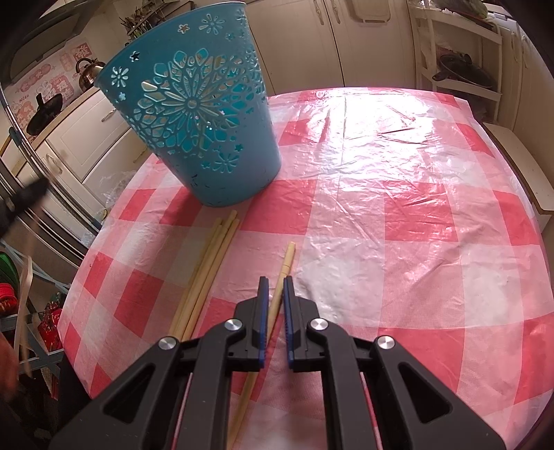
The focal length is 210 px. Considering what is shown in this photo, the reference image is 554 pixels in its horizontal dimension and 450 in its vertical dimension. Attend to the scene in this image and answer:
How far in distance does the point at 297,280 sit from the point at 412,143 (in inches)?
6.88

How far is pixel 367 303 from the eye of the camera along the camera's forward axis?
10.8 cm

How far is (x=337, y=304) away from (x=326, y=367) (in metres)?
0.06

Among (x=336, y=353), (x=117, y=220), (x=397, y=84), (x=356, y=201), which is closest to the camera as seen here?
(x=336, y=353)

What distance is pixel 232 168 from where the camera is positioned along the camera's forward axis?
0.16m

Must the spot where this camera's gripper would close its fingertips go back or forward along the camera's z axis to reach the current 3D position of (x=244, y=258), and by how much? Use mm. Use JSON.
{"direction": "forward", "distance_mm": 24}

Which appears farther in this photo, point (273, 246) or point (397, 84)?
point (397, 84)

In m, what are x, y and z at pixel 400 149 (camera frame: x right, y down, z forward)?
(0.117, -0.078, 0.168)

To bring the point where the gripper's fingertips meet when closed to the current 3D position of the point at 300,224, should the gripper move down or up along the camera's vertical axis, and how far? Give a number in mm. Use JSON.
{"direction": "up", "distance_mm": 42}

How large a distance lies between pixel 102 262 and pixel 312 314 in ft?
0.90

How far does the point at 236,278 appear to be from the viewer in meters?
0.14

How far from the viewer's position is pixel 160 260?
179mm

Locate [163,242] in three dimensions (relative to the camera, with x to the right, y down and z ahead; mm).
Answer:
(-114, 10, 191)

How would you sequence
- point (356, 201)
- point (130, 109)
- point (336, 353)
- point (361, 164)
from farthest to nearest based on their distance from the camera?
point (361, 164) > point (356, 201) > point (130, 109) > point (336, 353)

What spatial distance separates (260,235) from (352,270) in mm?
72

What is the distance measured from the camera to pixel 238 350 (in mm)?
69

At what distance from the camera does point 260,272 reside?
14.2 centimetres

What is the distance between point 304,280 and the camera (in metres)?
0.13

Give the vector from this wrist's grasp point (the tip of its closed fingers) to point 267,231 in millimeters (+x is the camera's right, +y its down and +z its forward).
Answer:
(-8, -37, 32)

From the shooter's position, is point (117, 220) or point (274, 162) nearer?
point (274, 162)

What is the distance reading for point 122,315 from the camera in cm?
15.3

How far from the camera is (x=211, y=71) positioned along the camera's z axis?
98 mm

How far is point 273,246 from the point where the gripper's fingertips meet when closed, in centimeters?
3.5

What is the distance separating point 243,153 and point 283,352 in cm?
14.1

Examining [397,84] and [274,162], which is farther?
[397,84]

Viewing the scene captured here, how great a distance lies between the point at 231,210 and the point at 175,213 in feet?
0.24

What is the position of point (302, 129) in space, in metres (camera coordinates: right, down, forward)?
(0.029, -0.120, 0.230)
